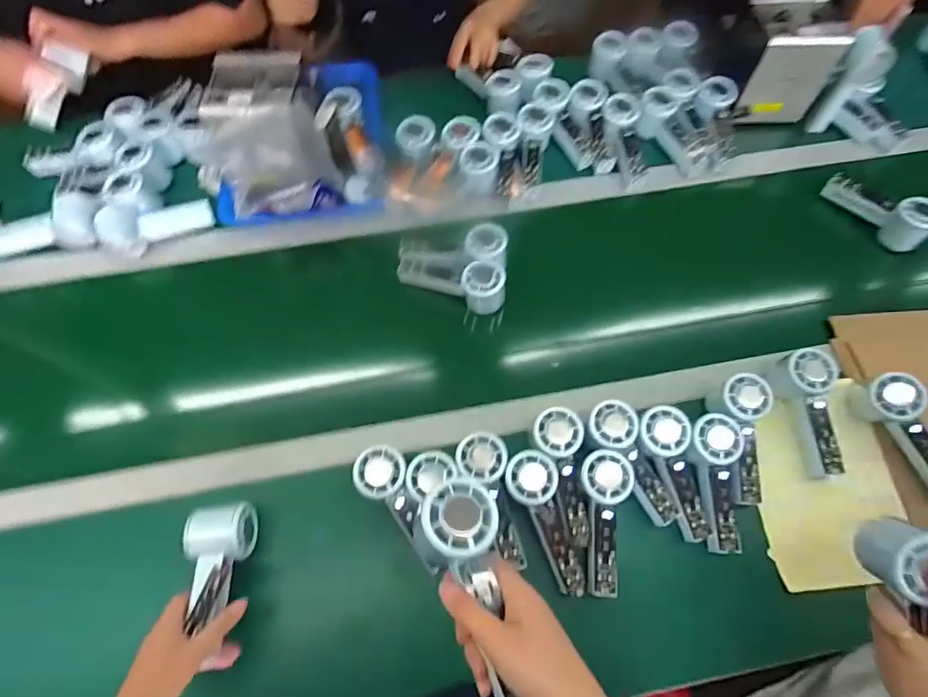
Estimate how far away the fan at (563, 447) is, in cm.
57.7
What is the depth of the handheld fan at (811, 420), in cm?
62.3
